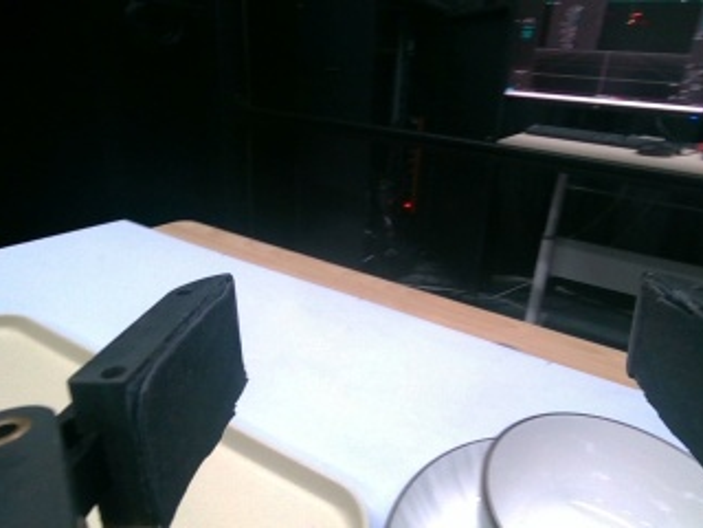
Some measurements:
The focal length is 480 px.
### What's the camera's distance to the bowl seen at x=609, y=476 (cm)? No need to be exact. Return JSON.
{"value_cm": 22}

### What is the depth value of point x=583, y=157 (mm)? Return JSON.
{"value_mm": 1035}

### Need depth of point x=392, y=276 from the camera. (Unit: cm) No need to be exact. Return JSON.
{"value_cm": 209}

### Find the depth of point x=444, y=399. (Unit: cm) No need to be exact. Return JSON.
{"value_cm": 36}

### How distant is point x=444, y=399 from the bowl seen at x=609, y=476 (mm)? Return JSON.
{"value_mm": 152}

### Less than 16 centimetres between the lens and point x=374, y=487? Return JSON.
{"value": false}

